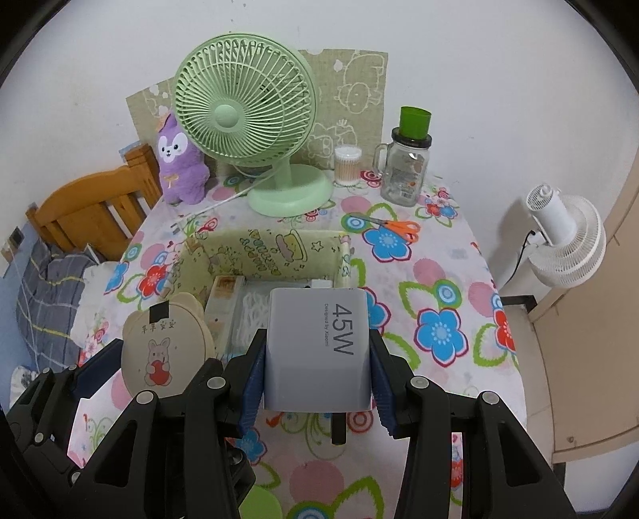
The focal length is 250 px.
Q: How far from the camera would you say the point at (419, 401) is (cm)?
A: 7
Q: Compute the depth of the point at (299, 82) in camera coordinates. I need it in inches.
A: 9
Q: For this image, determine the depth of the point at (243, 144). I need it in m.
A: 0.29
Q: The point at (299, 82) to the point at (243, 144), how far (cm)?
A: 12
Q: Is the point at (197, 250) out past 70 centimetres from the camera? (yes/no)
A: no
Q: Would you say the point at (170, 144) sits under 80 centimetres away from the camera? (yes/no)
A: yes
